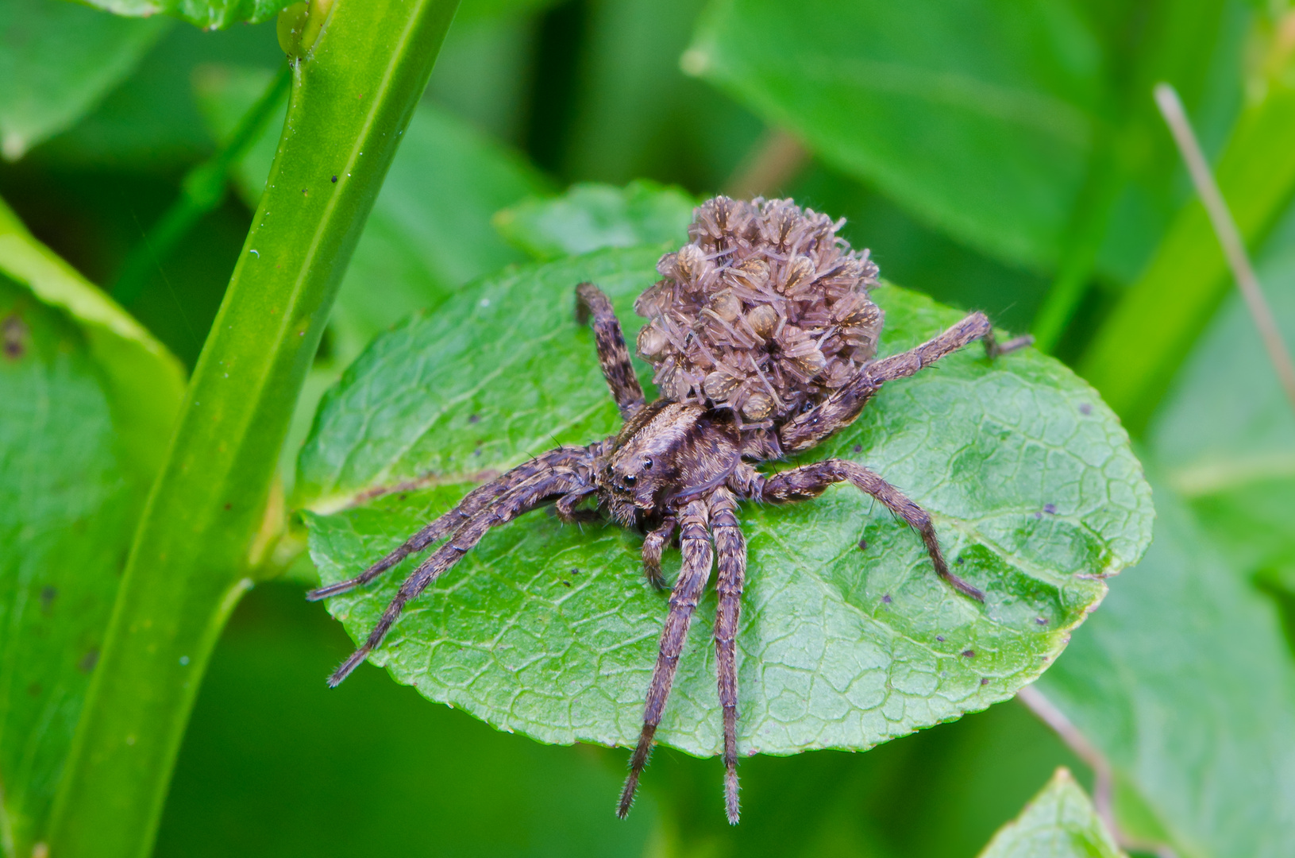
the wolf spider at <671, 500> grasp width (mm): 22
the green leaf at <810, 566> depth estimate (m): 0.04
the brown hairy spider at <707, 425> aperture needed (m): 0.02
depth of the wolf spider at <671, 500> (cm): 4
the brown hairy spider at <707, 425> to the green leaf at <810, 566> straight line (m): 0.01
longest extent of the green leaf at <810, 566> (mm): 21
